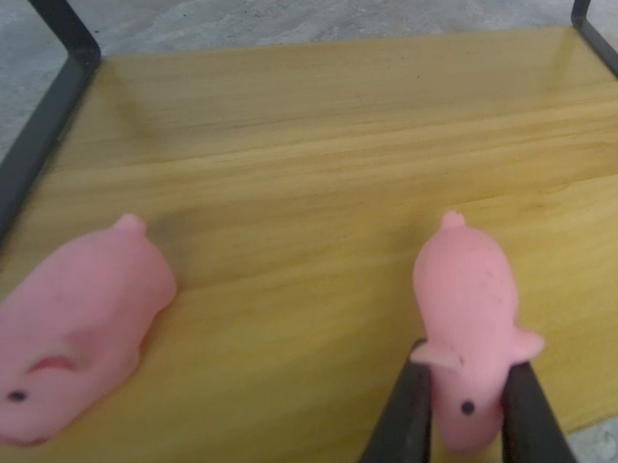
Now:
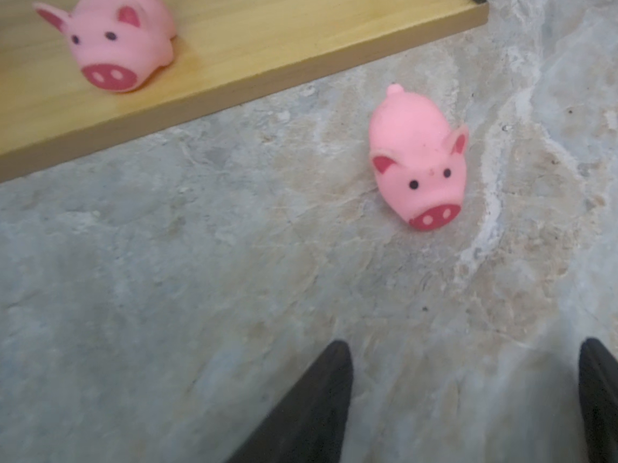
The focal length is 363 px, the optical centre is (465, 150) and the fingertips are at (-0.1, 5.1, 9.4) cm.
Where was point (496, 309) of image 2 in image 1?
out of view
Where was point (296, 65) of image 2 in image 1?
[605, 415]
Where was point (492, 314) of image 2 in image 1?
out of view
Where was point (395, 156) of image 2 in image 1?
out of view
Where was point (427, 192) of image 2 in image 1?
out of view
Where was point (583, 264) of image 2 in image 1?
out of view
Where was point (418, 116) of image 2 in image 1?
out of view
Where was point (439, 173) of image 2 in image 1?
out of view
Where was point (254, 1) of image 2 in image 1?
[514, 242]
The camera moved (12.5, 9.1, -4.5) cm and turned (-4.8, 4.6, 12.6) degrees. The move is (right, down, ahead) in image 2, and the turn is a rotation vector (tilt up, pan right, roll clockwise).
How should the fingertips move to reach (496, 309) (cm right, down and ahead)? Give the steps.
Match in image 1: out of view, so can't triangulate
Estimated depth ≈ 11.3 cm
Right of the camera ≈ 1.0 cm
Down from the camera ≈ 4.7 cm
Offset = (right, down, depth) - fingertips = (1.0, 4.7, 11.3) - (-0.1, 5.1, 9.4) = (1.1, -0.4, 1.9) cm
Would closing now pinch that exact spot? no
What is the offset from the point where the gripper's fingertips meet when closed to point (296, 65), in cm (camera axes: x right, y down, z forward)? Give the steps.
Match in image 1: (605, 415)
Lens distortion: small
With the camera's turn undone = (605, 415) rotated by (4.8, -4.6, -12.6) degrees = (613, 334)
Disparity in x = 613 - 296 = 317 px
Pixels from centre = 613 - 465 = 148 px
Depth = (focal length · move right - pixels from centre · move ahead) / disparity = (363 · 12.5 - 148 · (-4.5)) / 317 = (4537.5 - (-666)) / 317 = 5203.5 / 317 = 16.4 cm
Right of the camera ≈ -7.6 cm
Down from the camera ≈ -3.6 cm
Offset = (right, down, depth) - fingertips = (-7.6, -3.6, 16.4) - (-0.1, 5.1, 9.4) = (-7.5, -8.7, 7.0) cm
Would closing now pinch that exact spot? no
